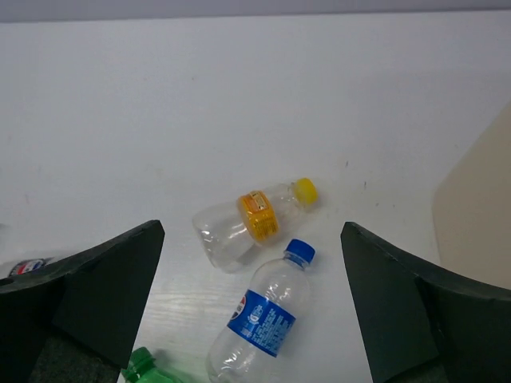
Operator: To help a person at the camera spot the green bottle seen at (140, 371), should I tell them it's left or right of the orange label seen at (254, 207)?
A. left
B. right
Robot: A. left
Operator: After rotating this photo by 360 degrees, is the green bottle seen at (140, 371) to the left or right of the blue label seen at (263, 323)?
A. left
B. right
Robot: A. left
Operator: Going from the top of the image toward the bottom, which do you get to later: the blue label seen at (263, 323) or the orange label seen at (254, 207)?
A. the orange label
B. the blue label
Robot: B. the blue label
